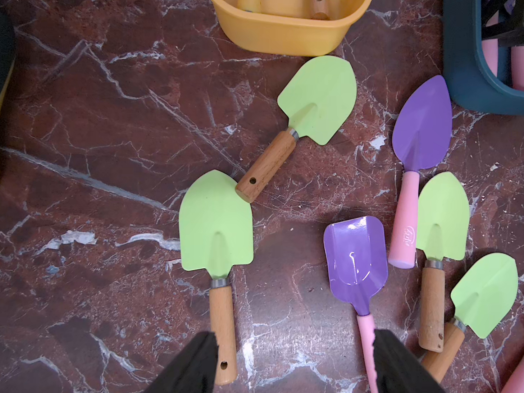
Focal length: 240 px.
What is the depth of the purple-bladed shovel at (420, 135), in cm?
26.8
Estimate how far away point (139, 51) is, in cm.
25.9
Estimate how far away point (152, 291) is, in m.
0.249
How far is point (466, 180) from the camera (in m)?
0.304
